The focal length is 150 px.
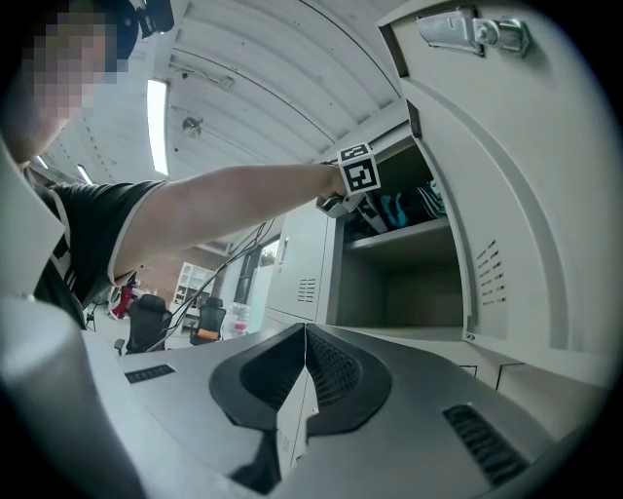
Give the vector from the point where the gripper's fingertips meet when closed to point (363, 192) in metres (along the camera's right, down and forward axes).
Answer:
(0.111, -0.168, 0.170)

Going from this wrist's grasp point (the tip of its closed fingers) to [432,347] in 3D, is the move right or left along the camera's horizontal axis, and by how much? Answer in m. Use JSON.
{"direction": "right", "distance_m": 0.164}

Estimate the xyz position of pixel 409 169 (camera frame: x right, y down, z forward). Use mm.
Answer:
(275, -227, 342)

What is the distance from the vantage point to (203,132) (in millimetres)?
1139

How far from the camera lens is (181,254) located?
3236mm

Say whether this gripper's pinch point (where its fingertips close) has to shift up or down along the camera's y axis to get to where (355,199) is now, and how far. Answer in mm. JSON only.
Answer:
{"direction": "up", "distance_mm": 156}

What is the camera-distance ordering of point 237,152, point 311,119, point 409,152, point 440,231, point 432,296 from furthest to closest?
point 237,152 > point 311,119 > point 432,296 > point 409,152 > point 440,231

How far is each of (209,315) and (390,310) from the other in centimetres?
298.4

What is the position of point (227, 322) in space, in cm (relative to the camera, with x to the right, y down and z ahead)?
(-88.4, 75.7, 132.8)

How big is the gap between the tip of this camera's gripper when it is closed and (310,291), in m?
0.27

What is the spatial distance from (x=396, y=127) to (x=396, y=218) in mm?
1163

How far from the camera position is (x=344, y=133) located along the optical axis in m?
1.17

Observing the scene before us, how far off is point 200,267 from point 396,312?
4561mm

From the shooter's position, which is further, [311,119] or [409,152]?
[311,119]

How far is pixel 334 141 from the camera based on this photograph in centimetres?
126.7

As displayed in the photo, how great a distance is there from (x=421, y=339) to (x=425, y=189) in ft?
0.90

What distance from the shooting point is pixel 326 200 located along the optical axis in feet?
1.11

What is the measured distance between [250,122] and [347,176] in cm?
153.7

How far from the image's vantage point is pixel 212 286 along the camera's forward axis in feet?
11.80

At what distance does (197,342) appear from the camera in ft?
6.10

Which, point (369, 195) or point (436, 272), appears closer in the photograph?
point (369, 195)

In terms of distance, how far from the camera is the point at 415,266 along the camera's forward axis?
46.2cm

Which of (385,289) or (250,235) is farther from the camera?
(250,235)

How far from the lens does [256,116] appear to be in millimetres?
1056

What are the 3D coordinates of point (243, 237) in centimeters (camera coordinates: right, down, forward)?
(-157.8, -28.5, 323.1)

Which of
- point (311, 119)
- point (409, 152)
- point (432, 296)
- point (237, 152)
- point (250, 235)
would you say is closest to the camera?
point (409, 152)

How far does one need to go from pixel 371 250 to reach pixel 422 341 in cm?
25.3
